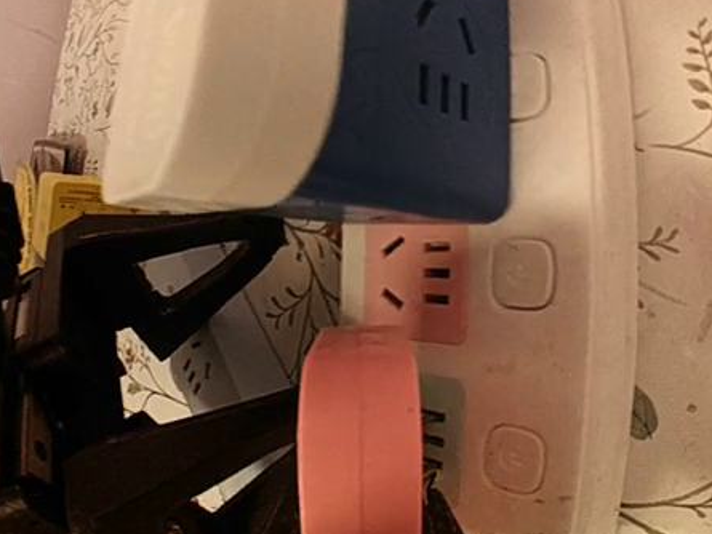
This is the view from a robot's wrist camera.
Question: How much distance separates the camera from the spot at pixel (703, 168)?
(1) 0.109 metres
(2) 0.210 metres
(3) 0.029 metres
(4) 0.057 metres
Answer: 1

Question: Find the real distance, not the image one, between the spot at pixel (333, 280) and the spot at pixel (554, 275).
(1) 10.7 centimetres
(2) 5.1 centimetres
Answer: 1

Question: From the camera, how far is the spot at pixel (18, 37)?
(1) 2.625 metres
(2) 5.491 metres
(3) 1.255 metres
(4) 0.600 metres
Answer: 4

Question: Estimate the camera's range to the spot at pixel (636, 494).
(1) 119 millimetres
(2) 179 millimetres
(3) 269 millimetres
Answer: 1

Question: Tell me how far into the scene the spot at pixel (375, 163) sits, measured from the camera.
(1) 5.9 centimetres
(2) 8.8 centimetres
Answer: 2

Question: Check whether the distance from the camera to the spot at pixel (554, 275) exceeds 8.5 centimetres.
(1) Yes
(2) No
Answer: 1

